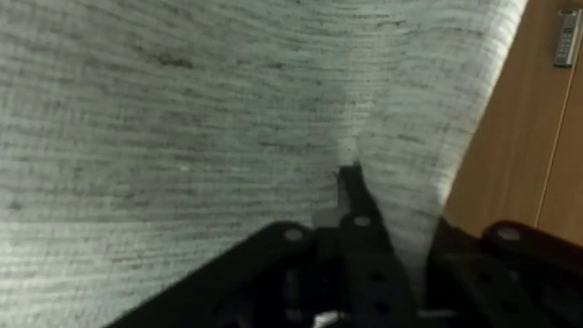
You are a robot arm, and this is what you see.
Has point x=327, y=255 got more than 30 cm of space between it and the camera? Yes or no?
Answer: No.
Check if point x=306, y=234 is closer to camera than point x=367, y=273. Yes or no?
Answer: No.
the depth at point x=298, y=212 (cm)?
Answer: Approximately 18.3 cm.
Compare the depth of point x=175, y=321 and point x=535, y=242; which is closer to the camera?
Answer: Point x=175, y=321.
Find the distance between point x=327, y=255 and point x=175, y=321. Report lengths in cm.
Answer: Approximately 4.4 cm.
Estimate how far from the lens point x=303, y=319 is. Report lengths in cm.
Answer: Approximately 12.5 cm.
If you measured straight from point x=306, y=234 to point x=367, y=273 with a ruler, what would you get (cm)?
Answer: Approximately 2.5 cm.
